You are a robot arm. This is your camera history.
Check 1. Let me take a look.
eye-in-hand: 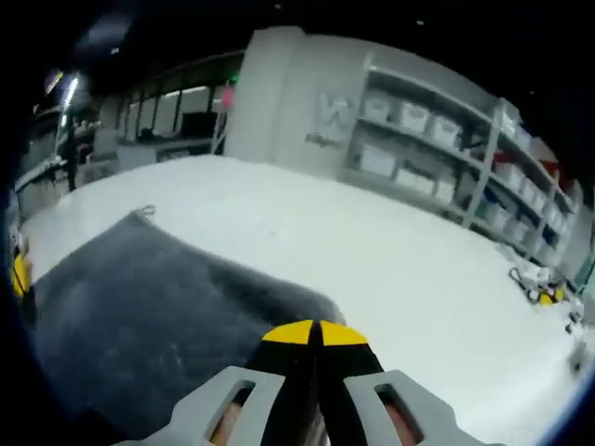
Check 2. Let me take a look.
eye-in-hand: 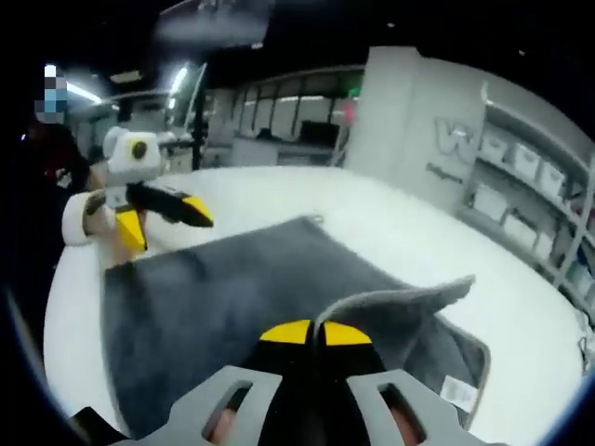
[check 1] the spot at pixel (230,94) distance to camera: 198 cm
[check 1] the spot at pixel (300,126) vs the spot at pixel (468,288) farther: The spot at pixel (300,126)
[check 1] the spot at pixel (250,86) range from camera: 195 cm
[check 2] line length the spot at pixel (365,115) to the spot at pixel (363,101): 22 cm
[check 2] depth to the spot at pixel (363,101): 218 cm
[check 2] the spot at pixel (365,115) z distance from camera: 223 cm
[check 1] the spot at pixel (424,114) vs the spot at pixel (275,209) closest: The spot at pixel (275,209)
